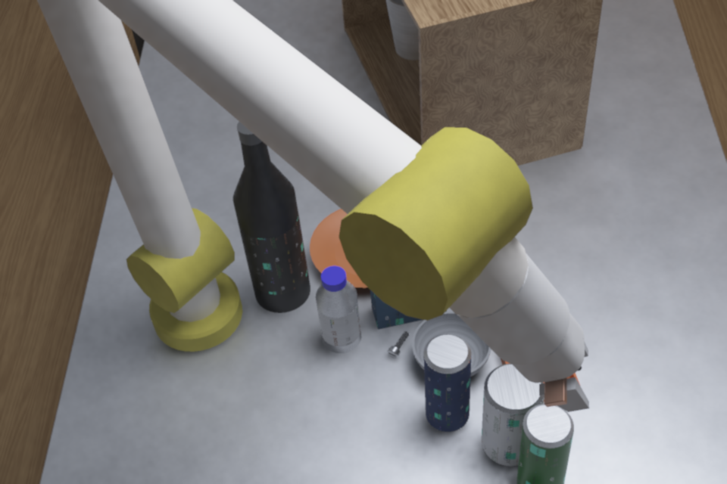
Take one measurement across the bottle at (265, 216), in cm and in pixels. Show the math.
Physical size ≈ 7.3 cm
Edges: (237, 221), (297, 211)
Apparent size = √((297 − 237)² + (221 − 211)²) = 61 px
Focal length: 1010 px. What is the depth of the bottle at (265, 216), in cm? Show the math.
Distance from the camera = focal length × physical size / apparent size = 1010 × 7.3 / 61 = 120.9 cm
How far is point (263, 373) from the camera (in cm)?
127.8
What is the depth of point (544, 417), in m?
1.058
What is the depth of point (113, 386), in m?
1.279
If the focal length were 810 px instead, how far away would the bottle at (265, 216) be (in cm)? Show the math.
Distance from the camera = focal length × physical size / apparent size = 810 × 7.3 / 61 = 96.9 cm
